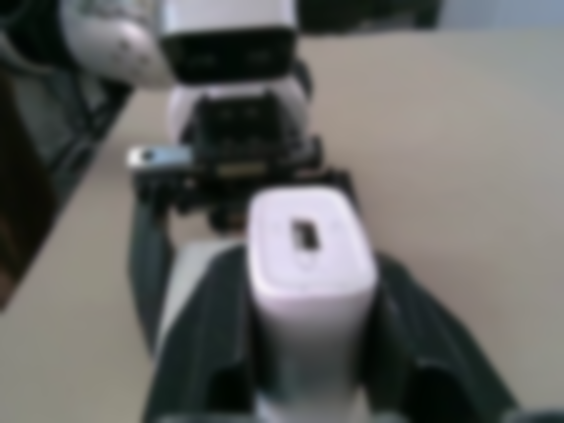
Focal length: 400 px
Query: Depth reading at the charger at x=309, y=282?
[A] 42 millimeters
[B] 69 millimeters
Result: [B]
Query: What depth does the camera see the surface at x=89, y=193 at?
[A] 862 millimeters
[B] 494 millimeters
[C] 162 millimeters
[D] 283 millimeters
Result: [D]
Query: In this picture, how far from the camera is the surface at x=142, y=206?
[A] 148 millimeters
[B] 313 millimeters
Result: [A]
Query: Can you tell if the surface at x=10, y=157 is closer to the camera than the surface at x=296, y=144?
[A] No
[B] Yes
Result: [A]
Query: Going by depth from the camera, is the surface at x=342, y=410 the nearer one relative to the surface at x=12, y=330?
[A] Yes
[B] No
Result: [A]
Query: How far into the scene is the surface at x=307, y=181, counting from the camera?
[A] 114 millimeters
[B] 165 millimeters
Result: [B]
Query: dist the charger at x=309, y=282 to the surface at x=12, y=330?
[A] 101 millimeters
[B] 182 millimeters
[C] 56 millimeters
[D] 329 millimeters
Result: [B]
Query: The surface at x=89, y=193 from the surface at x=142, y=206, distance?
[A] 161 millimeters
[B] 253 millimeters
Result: [A]
